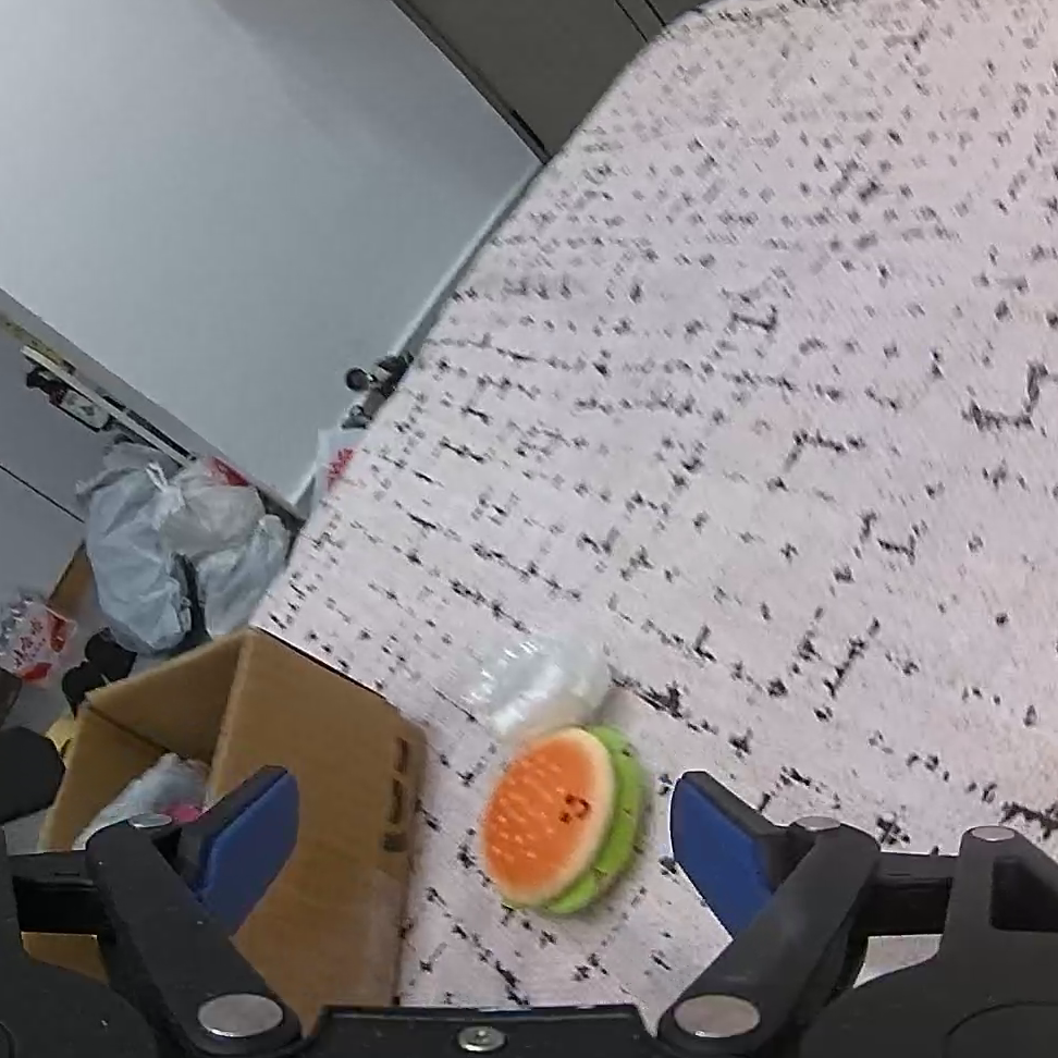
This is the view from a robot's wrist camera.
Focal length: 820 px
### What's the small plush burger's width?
5.1 cm

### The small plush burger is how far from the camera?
22.9 cm

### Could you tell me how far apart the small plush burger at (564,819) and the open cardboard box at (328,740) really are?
9.6 cm

